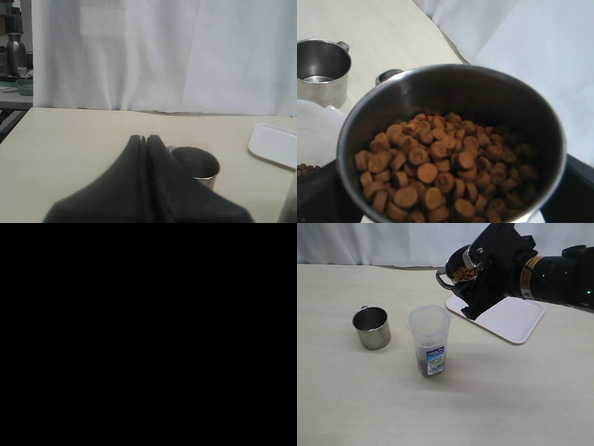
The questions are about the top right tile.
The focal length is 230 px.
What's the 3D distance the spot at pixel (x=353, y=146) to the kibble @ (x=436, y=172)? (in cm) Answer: 4
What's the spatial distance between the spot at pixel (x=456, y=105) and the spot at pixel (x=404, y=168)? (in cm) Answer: 5
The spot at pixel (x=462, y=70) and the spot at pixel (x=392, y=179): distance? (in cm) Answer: 6
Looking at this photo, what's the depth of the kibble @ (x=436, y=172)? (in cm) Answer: 8
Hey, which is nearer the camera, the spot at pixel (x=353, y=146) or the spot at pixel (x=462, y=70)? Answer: spot at pixel (x=353, y=146)
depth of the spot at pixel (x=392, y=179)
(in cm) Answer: 9
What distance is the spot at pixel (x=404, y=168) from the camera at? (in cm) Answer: 9
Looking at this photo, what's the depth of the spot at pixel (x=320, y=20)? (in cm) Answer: 47
